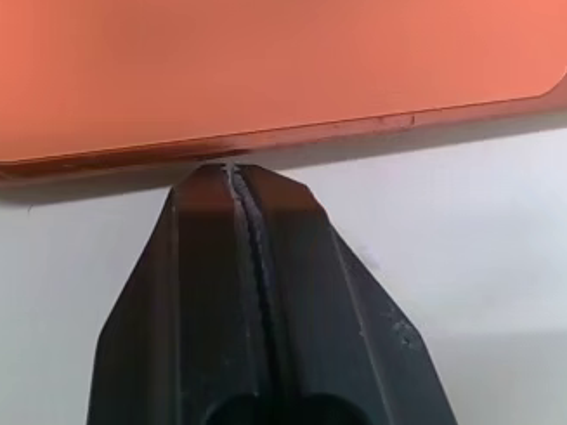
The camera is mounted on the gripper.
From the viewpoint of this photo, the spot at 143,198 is 9.6 centimetres away.
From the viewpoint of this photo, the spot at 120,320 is 6.6 centimetres away.
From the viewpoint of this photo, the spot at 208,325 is 6.4 centimetres away.
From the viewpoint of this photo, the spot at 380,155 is 11.4 centimetres away.
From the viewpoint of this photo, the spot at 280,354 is 6.4 centimetres away.
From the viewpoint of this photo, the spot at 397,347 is 6.8 centimetres away.
